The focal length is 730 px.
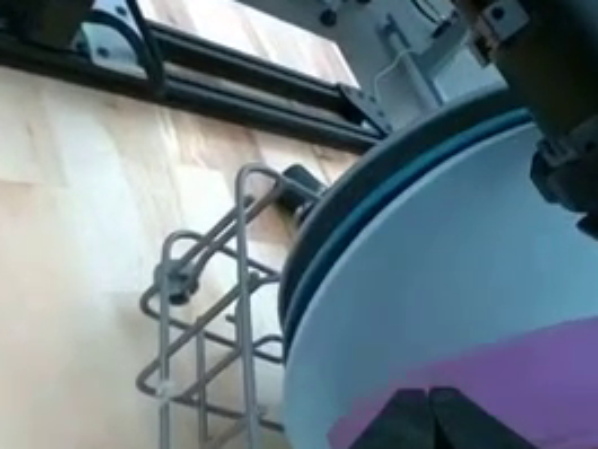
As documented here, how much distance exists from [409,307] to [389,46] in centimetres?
310.2

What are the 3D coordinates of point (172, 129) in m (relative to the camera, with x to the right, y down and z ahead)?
(-0.091, -0.068, 0.549)

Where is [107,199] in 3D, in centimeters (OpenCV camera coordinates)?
(-11.7, -1.4, 46.3)

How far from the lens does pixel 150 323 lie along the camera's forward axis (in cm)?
42.2

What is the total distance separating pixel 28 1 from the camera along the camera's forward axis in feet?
1.521

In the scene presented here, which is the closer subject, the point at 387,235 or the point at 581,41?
the point at 581,41

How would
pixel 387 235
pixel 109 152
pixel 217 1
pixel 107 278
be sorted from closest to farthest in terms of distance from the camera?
pixel 387 235 < pixel 107 278 < pixel 109 152 < pixel 217 1

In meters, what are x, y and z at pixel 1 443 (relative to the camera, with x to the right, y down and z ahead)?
(-0.132, 0.097, 0.327)

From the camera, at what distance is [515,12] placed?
0.667 feet

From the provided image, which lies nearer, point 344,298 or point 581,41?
point 581,41

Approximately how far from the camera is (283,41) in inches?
29.63

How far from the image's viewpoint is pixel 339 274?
0.241 m

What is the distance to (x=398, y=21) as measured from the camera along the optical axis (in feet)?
11.063

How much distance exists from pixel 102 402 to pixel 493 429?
319 mm

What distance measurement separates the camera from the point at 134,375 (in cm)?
39.3

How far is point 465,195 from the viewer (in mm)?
243

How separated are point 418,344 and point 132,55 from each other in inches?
14.27

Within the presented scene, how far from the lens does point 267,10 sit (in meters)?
2.640

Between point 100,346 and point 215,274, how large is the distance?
0.362 feet

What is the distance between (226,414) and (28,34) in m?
0.264

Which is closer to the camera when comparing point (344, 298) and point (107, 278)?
point (344, 298)

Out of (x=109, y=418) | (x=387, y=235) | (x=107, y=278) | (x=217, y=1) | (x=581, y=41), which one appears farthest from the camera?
(x=217, y=1)

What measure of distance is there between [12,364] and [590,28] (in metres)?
0.294
